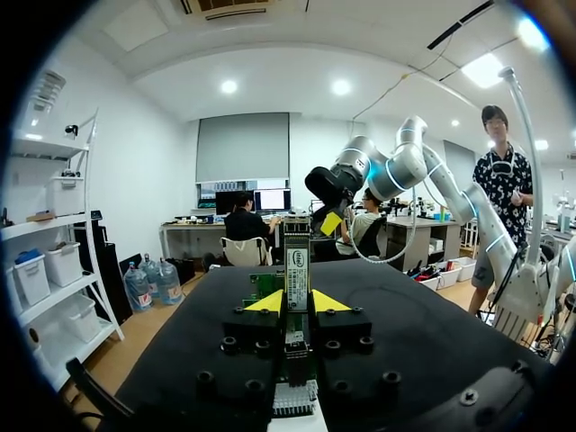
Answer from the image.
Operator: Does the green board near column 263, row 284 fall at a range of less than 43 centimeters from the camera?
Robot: yes
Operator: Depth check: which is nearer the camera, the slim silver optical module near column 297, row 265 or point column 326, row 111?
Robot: The slim silver optical module near column 297, row 265 is nearer.
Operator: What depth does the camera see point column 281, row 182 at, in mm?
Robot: Close to 3185 millimeters.
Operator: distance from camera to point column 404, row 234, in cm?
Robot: 179.5 centimeters or so.
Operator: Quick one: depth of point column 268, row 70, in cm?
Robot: Maybe 168.6 centimeters.
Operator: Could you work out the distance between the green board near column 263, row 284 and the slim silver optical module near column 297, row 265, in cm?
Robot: They're about 16.4 centimeters apart.
